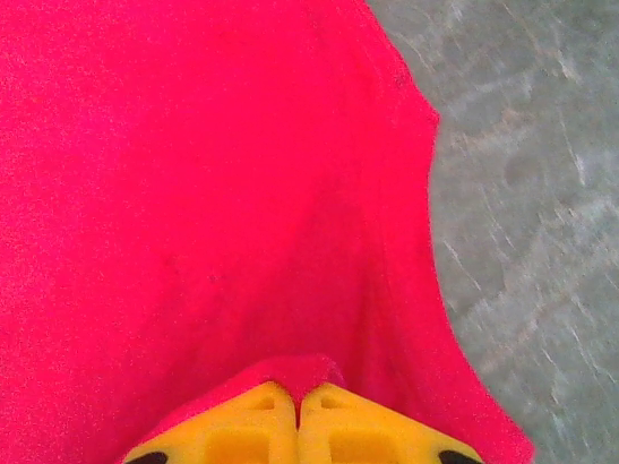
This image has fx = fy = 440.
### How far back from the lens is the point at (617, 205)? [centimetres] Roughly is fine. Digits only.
19

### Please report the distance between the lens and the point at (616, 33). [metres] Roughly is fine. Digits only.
0.18

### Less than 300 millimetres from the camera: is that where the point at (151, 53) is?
yes

